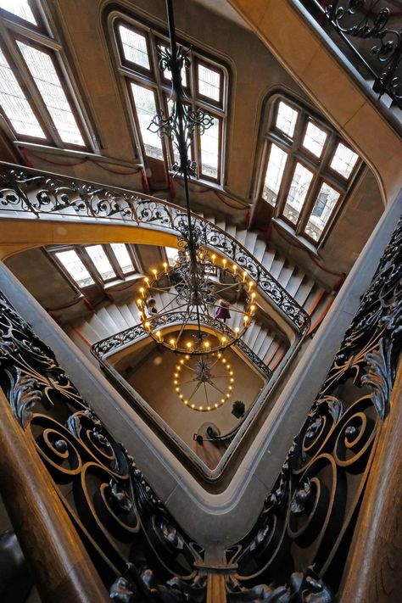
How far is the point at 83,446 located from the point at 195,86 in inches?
299

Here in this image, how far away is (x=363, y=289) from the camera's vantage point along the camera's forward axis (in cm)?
217

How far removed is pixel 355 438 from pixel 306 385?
1.14 metres

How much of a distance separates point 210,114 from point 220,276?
4420 millimetres

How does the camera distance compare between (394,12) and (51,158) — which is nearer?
(394,12)

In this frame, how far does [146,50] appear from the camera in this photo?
6.00m

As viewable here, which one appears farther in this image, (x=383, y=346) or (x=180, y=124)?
(x=180, y=124)

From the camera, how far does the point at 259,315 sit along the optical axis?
947 cm

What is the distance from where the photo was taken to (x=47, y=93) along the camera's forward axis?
596cm

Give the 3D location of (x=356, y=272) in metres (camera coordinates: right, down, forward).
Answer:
(1.29, -0.24, 2.29)

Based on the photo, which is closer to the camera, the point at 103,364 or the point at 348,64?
the point at 348,64

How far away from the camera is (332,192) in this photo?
636 centimetres

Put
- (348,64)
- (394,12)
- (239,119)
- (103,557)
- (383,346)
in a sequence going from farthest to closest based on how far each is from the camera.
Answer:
(239,119) → (394,12) → (348,64) → (383,346) → (103,557)

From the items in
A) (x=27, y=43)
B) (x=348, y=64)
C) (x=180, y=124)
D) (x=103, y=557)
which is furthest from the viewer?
(x=27, y=43)

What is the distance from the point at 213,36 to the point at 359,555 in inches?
295

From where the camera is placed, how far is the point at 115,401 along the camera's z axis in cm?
228

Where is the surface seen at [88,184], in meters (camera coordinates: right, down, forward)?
(-2.02, -2.10, 4.99)

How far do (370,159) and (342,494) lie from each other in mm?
3406

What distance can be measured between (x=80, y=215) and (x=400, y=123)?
192 inches

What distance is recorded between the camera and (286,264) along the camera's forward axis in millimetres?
8188

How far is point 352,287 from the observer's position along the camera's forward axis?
2246 millimetres

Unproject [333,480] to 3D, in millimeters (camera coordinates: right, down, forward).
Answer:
(494, 666, 1032)

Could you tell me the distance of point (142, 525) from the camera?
3.87 feet
